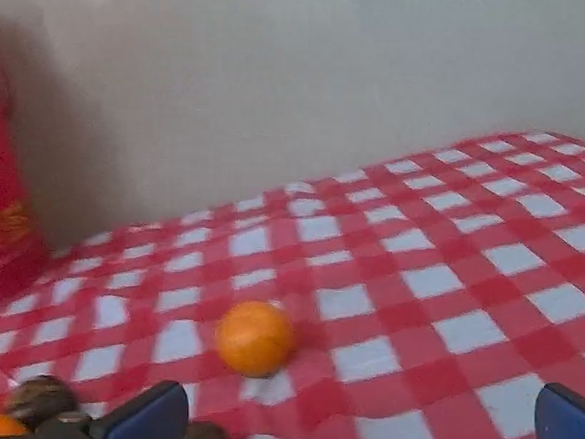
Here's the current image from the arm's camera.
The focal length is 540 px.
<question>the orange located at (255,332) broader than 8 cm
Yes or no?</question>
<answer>no</answer>
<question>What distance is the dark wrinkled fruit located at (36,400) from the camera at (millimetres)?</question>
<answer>231 mm</answer>
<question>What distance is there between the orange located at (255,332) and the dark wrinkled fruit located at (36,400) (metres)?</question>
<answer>0.124 m</answer>
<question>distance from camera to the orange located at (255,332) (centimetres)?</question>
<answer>25.6 cm</answer>
